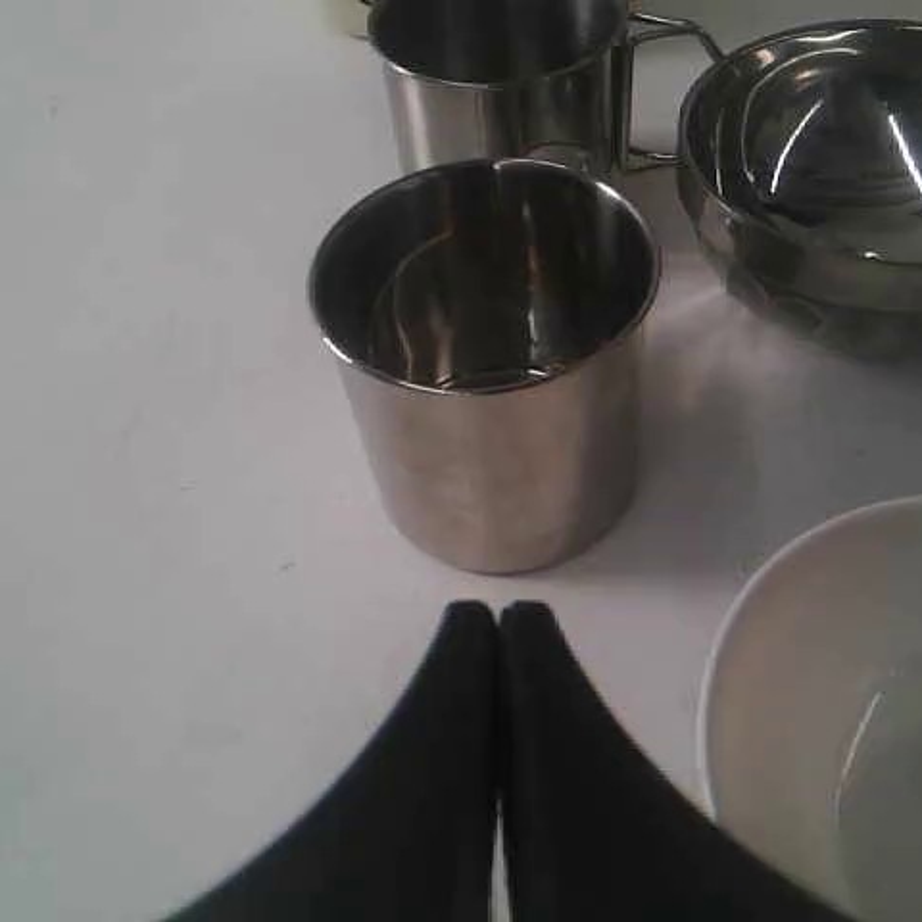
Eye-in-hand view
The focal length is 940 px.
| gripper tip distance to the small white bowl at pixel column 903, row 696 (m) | 0.14 |
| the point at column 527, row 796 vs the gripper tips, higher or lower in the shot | lower |
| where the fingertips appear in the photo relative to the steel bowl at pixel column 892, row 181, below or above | below |
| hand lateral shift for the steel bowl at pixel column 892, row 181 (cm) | 13 to the right |
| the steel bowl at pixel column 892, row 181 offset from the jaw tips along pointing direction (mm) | 204 |
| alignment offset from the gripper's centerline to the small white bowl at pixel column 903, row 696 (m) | 0.09 to the right, 0.06 down |
